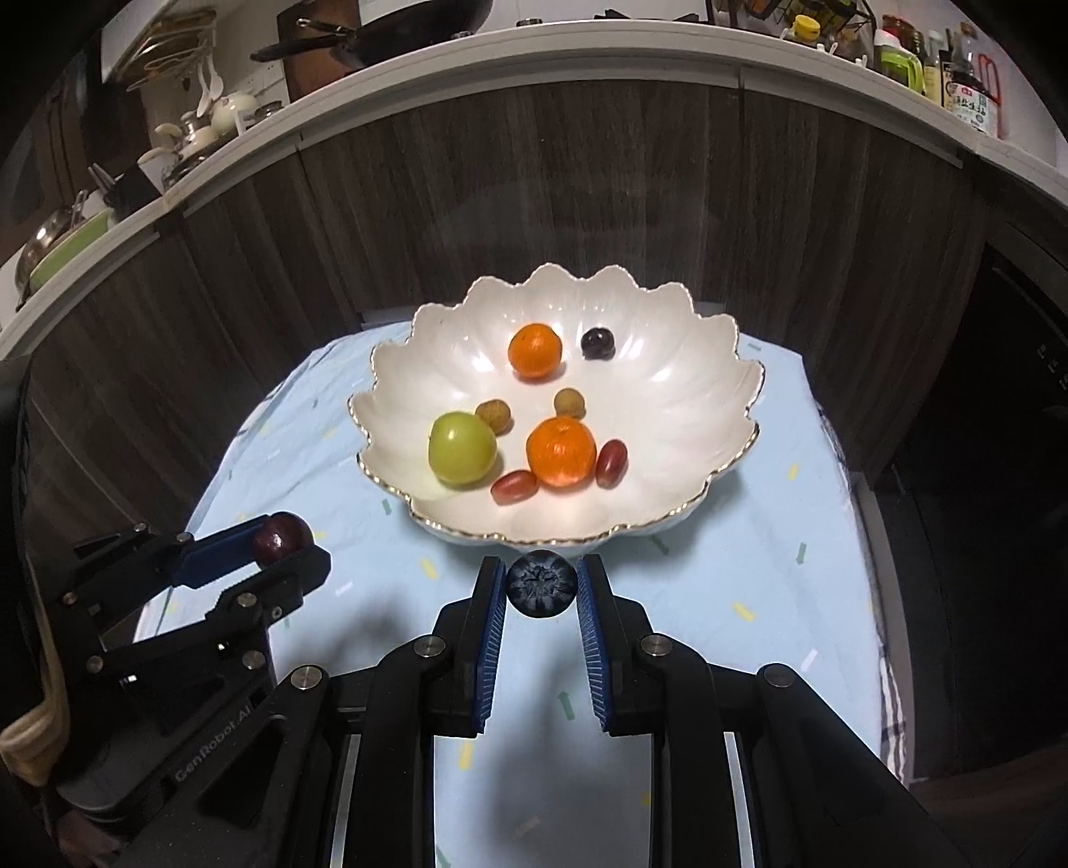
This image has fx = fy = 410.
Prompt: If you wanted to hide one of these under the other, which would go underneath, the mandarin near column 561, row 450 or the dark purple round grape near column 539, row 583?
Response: the dark purple round grape

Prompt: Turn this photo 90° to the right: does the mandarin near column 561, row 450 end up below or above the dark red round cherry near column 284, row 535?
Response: below

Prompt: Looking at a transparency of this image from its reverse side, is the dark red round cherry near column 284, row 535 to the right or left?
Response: right

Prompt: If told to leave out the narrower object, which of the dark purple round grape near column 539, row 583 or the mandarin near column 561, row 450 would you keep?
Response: the mandarin

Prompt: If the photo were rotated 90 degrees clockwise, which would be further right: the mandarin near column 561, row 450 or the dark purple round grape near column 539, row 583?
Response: the mandarin

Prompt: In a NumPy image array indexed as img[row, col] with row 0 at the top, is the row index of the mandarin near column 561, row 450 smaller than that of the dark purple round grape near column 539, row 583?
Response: yes

